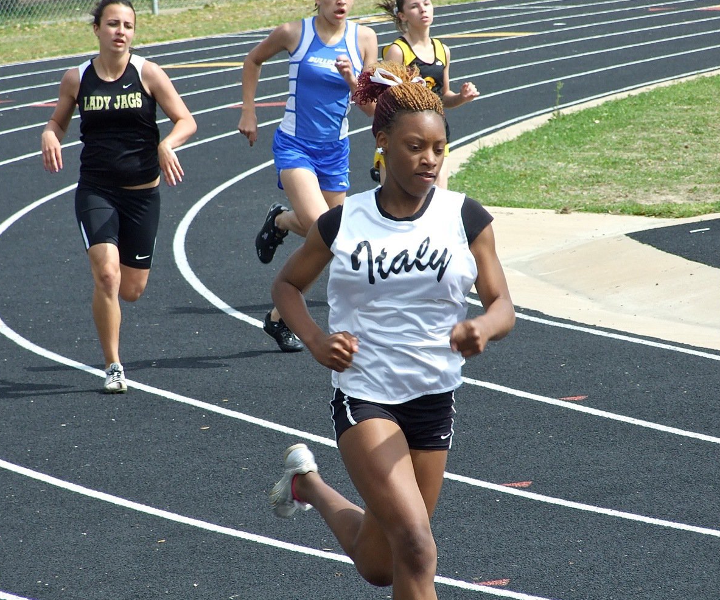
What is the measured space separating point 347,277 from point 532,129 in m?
26.0

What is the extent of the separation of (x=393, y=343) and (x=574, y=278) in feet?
39.9

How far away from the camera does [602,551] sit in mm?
9820

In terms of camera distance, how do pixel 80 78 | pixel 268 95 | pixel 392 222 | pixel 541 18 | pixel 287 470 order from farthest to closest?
pixel 541 18 → pixel 268 95 → pixel 80 78 → pixel 287 470 → pixel 392 222

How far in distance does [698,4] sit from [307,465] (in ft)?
191

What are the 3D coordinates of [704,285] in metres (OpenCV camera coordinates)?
(2.80, -0.12, 18.31)

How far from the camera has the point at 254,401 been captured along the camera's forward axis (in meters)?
14.0

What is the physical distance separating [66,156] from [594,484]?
72.6 ft

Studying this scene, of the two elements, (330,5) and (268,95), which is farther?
(268,95)

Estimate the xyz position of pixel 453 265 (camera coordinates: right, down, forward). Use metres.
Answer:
(0.31, -0.12, 7.58)

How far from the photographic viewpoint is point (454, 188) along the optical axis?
26.0m

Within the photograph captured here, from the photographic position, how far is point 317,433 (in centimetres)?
1281

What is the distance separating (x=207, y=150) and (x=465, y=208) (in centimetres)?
2536

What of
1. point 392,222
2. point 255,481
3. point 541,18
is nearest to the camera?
point 392,222

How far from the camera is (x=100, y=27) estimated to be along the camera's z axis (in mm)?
14000

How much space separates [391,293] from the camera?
7555mm

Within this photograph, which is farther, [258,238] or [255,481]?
[258,238]

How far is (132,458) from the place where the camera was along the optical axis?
12.3m

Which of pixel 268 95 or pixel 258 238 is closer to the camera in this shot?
pixel 258 238

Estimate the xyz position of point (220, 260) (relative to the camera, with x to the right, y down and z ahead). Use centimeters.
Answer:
(-133, -38, 2136)

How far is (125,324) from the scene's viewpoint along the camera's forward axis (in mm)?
17577

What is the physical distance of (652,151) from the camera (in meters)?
29.5

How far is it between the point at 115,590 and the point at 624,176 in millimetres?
18200
